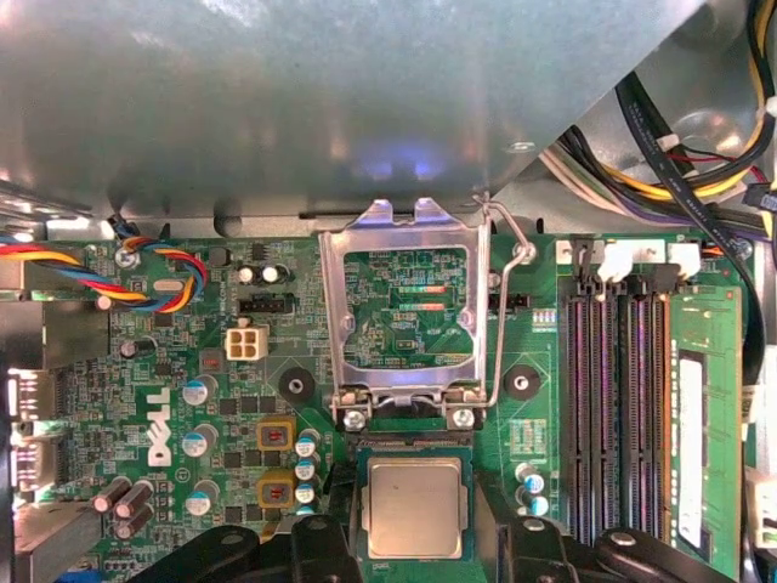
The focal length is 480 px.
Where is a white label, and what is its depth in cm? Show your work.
Pixel: (692, 371)
Edges: (690, 360), (690, 542)
Apparent size = 542 - 360 = 182 px
Physical size ≈ 5.4 cm
Depth = focal length · physical size / apparent size = 480 · 5.4 / 182 = 14.2 cm
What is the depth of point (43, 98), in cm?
6.8
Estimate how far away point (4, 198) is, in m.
0.131
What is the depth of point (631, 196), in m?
0.153
